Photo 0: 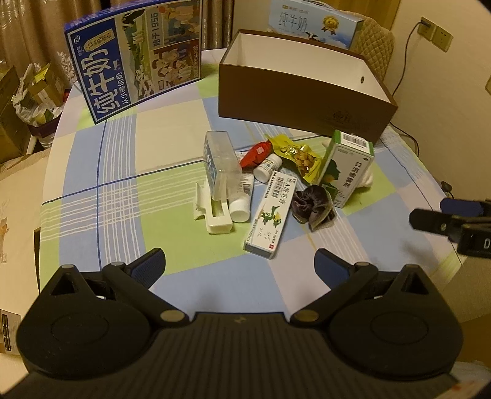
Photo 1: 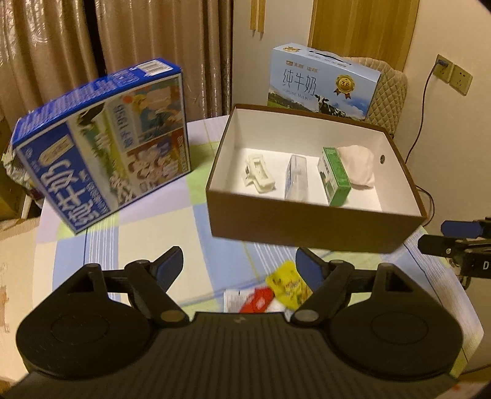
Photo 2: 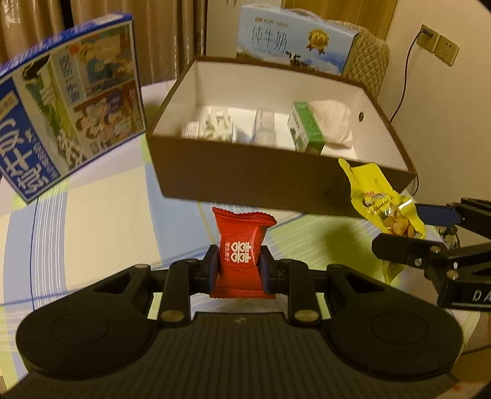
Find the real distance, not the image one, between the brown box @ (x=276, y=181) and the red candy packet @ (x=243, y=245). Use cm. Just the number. 14.5
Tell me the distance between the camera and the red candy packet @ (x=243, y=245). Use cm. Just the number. 14.1
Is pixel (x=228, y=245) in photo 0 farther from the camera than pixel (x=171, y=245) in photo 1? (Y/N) N
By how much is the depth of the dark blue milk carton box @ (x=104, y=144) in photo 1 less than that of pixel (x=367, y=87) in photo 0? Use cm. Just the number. 16.2
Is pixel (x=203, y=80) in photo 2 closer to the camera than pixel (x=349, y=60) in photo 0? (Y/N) Y
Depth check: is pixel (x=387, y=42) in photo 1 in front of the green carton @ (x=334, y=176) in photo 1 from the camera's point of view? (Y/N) N
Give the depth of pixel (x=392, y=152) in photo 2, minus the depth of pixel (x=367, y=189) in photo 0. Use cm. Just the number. -7.3
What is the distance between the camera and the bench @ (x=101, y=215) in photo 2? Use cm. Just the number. 29.2
